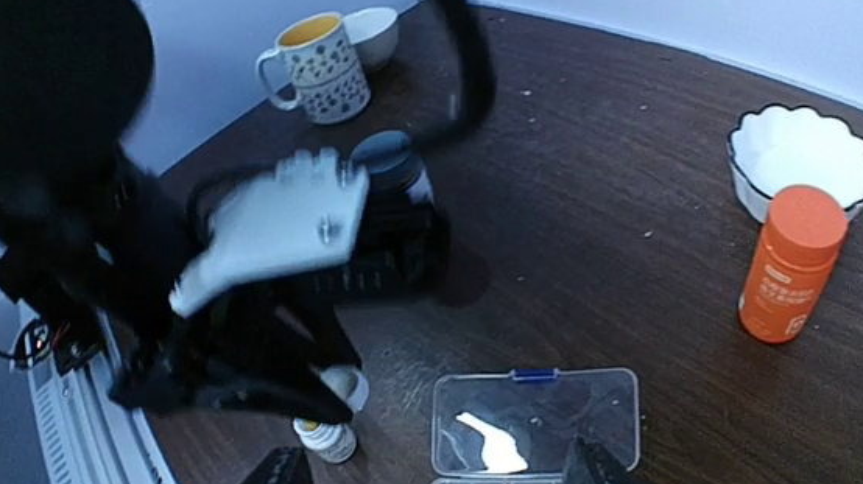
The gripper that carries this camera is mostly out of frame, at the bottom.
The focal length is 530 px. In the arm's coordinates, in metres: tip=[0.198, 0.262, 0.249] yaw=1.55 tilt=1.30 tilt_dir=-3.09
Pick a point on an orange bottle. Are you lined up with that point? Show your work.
Orange bottle: at (806, 226)
Spot straight below the gripper: below the image
Error right in the image ~ 0.188 m
Error up in the image ~ 0.143 m
Image right, in the arm's axes = (cos(yaw), sin(yaw)) = (cos(1.55), sin(1.55)) = (0.021, 1.000)
Image up, in the arm's axes = (-sin(yaw), cos(yaw)) = (-1.000, 0.021)
Move = error right * image right + error up * image up = 0.188 * (0.021, 1.000) + 0.143 * (-1.000, 0.021) = (-0.139, 0.191) m
New position = tip + move = (0.198, 0.262) + (-0.139, 0.191) = (0.059, 0.453) m
Length of the move = sqrt((-0.139)**2 + 0.191**2) = 0.236 m
Lined up (within 0.02 m)? 0.236 >= 0.02, so no
